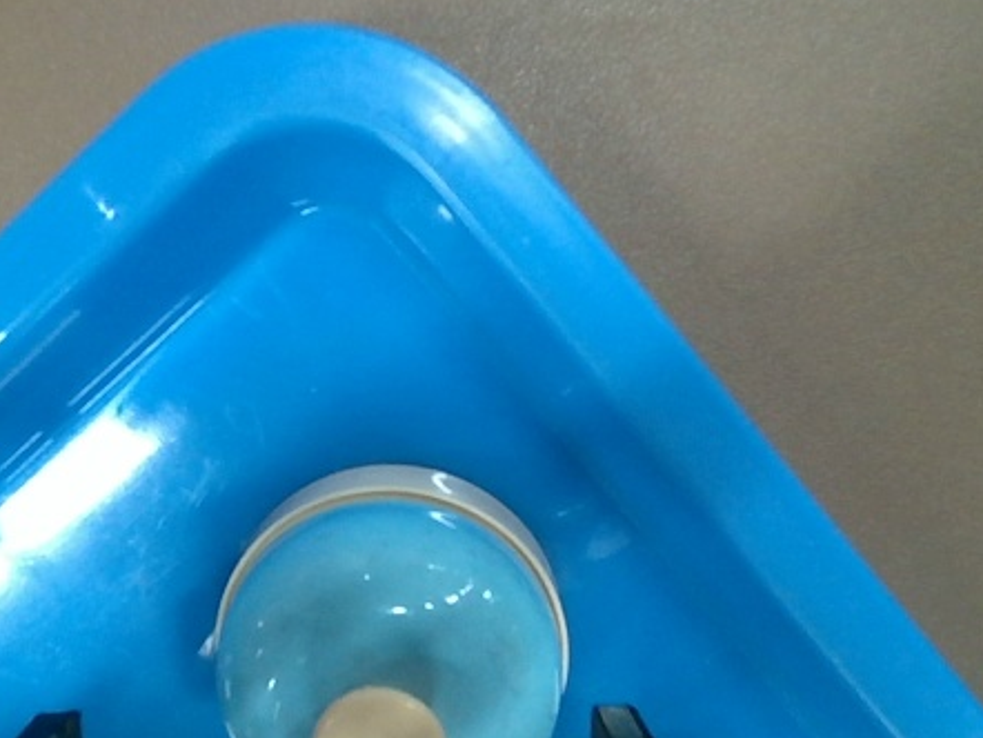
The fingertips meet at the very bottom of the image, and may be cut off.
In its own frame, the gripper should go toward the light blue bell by 0.010 metres right and 0.023 metres up.
